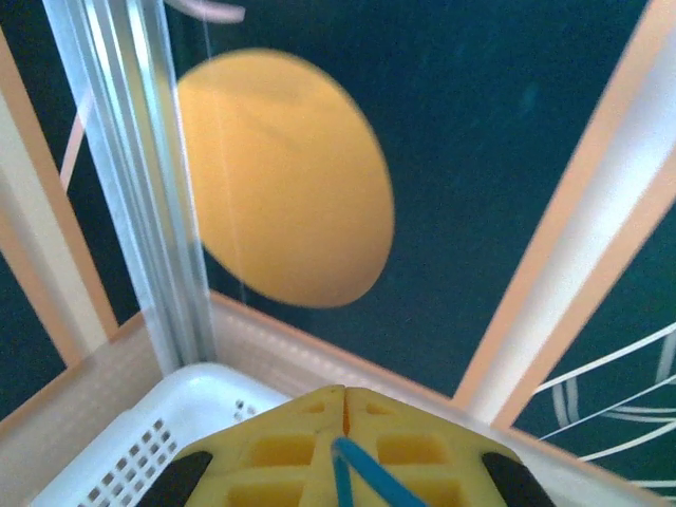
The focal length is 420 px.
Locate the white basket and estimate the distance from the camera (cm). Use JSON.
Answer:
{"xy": [148, 443], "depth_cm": 28.5}

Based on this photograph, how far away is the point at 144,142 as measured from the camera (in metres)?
0.261

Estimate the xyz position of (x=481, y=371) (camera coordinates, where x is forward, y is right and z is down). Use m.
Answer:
(0.269, 0.094, 0.075)

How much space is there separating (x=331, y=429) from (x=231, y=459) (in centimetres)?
1.7

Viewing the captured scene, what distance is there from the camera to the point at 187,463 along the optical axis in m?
0.061

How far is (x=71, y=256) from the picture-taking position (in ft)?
0.883

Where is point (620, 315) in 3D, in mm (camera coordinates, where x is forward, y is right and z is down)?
(204, 140, 29)

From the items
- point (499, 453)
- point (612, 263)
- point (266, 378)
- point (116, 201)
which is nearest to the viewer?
point (499, 453)

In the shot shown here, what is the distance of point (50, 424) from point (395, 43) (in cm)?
33.6

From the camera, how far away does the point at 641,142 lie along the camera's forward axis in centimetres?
16.1

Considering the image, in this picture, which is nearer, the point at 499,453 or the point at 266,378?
the point at 499,453

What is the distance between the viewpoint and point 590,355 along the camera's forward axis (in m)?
0.225

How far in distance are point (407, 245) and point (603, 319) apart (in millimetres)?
107

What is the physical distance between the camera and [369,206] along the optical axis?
0.237 meters

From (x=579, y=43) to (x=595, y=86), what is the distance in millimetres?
17

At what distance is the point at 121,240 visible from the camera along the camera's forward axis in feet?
0.979

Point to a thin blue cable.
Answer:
(363,471)

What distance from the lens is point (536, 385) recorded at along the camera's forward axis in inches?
10.02

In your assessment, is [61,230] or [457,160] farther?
[61,230]
